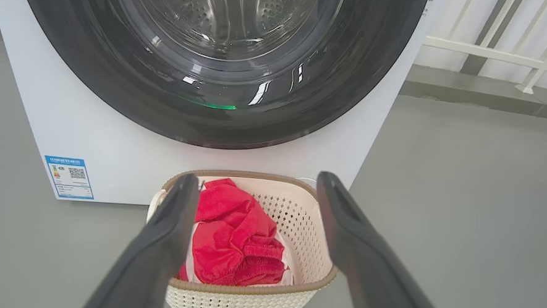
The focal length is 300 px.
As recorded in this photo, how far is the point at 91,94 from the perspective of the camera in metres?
0.43

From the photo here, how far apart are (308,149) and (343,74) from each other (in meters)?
0.17

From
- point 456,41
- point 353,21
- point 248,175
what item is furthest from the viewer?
point 456,41

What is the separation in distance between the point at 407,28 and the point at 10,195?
764 millimetres

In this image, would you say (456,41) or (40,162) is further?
(456,41)

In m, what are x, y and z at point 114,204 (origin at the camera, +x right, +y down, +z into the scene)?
(-0.323, 0.103, 0.600)

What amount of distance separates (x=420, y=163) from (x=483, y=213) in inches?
8.18

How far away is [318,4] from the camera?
1.316 feet

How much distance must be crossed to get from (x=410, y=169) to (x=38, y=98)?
92.0 centimetres

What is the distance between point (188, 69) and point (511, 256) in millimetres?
820

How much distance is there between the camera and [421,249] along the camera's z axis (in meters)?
0.69

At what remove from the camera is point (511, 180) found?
0.97 m

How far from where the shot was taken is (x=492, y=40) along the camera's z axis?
56.07 inches

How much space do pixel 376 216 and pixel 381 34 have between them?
0.47 metres

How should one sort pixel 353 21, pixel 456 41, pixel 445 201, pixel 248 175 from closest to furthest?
1. pixel 353 21
2. pixel 248 175
3. pixel 445 201
4. pixel 456 41

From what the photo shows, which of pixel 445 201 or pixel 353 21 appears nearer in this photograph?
pixel 353 21

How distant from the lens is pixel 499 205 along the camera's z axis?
86.2 centimetres

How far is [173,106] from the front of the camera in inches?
16.47

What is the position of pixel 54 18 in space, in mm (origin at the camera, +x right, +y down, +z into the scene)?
(-262, -161, 327)

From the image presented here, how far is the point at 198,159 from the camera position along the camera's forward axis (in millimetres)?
537

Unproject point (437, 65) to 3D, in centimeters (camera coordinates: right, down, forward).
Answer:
(85.9, -46.4, 157.0)

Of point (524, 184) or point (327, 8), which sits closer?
point (327, 8)

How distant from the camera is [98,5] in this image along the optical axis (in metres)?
0.34
